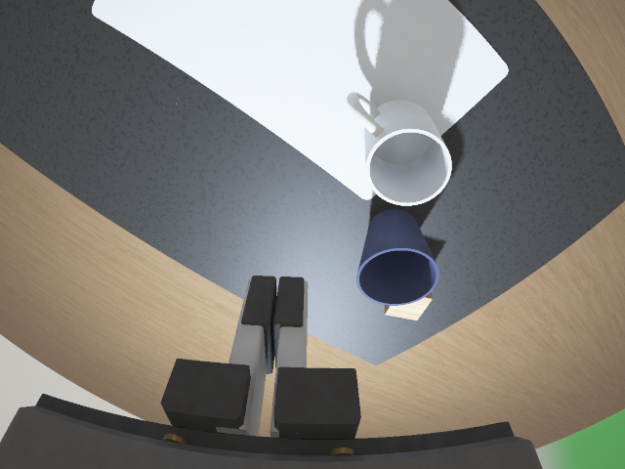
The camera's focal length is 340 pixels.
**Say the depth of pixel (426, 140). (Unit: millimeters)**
329 millimeters

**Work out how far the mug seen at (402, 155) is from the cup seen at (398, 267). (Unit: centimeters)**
13.7 centimeters

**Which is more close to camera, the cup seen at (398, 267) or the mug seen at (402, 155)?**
the mug

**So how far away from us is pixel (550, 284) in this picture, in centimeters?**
130.9 centimeters

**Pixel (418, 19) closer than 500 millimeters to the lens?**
yes

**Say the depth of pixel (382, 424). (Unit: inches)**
97.6 inches

